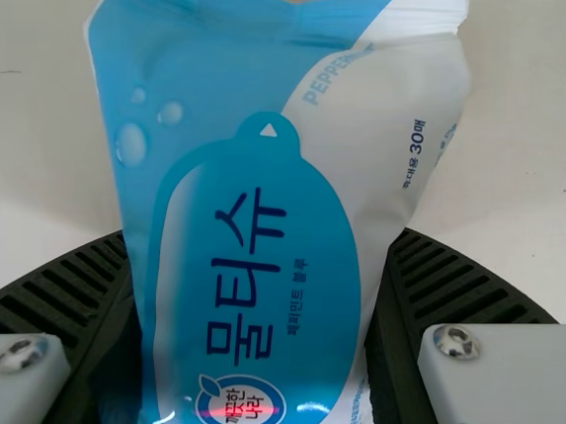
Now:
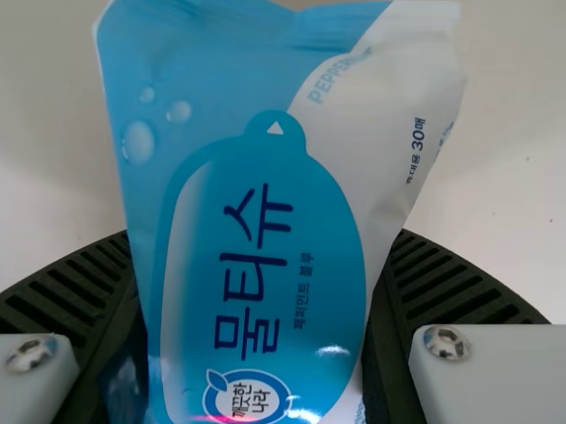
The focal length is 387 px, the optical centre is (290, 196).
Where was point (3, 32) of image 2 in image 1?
[11, 110]
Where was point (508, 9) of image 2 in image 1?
[516, 34]
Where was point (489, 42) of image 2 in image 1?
[500, 70]
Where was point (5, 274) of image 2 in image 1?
hidden
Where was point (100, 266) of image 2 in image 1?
on the gripper
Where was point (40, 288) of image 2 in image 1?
on the gripper
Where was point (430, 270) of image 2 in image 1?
on the gripper
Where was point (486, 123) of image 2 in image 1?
[511, 157]
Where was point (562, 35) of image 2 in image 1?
out of view
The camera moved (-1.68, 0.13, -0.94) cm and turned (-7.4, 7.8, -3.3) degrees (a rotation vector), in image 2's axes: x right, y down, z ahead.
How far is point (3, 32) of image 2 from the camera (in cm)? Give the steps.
In image 1: (11, 110)
Lens distortion: small
Without the rotation = (11, 110) rotated by (7.4, -7.8, 3.3) degrees = (-86, 21)
Shift in x = -86 − 3 = -89 px
Pixels from centre = -86 − 290 = -376 px
Depth = (focal length × move right − pixels from centre × move ahead) / shift = (387 × (-1.68) − (-376) × (-0.94)) / (-89) = (-650.16 − 353.44) / (-89) = -1003.6 / (-89) = 11.3 cm
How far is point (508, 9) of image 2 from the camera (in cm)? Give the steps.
In image 1: (516, 34)
Lens distortion: small
Without the rotation = (516, 34) rotated by (7.4, -7.8, 3.3) degrees = (471, -2)
Shift in x = 471 − 508 = -37 px
Pixels from centre = 471 − 290 = 181 px
Depth = (focal length × move right − pixels from centre × move ahead) / shift = (387 × (-1.68) − 181 × (-0.94)) / (-37) = (-650.16 − (-170.14)) / (-37) = -480.02 / (-37) = 13.0 cm
